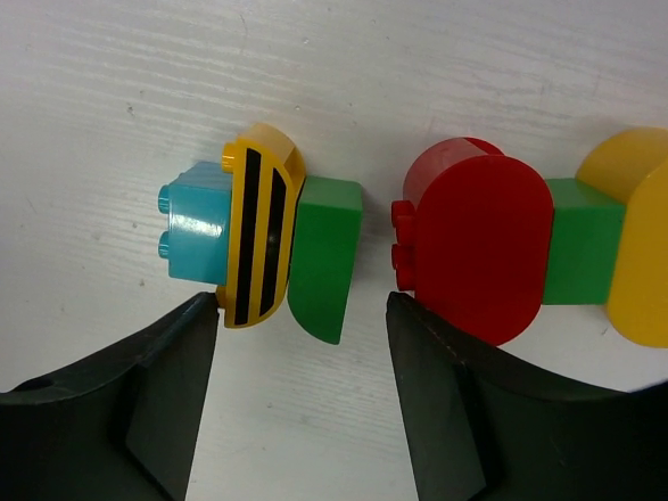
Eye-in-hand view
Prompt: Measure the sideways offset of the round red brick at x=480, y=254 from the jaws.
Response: That's 0.052 m to the right.

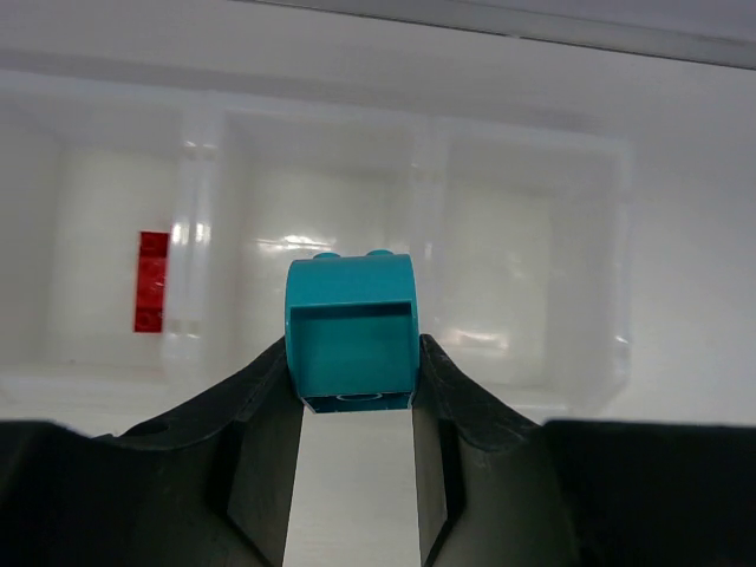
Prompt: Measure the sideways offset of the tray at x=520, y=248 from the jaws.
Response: That's 0.110 m to the right.

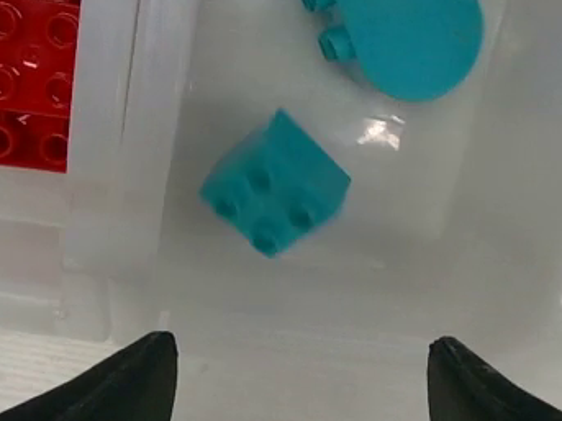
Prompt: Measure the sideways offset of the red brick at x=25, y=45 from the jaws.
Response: That's 0.075 m to the left.

